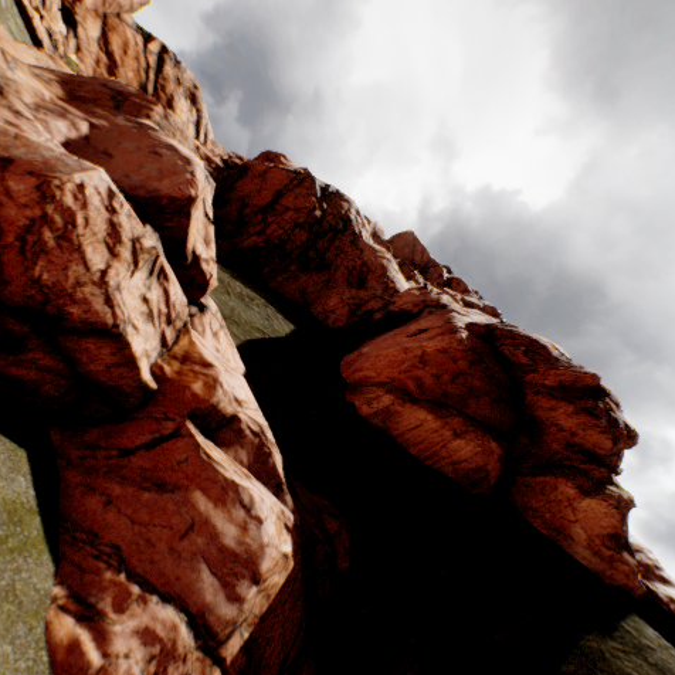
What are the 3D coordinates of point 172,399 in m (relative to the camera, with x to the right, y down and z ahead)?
(-4.27, 1.58, 11.33)

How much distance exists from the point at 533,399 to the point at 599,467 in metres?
3.60

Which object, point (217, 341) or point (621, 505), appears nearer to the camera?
point (217, 341)

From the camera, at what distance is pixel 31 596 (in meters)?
7.28

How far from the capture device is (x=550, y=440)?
2125cm

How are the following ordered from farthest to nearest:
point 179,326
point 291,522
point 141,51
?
point 141,51 > point 179,326 > point 291,522

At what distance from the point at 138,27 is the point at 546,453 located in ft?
200

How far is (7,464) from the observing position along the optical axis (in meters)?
8.35

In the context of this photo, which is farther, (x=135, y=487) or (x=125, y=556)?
(x=135, y=487)

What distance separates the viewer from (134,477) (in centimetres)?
979

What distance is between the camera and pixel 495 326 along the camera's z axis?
2444 centimetres

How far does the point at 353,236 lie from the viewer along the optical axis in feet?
127

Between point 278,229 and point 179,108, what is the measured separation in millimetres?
32299

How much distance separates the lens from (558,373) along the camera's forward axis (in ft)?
71.5

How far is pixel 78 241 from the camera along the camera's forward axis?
9146 millimetres

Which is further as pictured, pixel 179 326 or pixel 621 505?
pixel 621 505

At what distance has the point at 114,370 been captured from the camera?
10.1 meters

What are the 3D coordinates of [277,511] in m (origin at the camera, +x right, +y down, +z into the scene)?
(-1.56, 4.34, 11.37)

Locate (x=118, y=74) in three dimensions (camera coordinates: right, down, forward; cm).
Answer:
(-2427, -2910, 4739)

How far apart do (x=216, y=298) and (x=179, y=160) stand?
11538 millimetres

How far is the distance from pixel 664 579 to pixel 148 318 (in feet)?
72.3

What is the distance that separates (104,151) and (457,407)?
687 inches

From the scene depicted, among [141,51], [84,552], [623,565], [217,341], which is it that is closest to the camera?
[84,552]
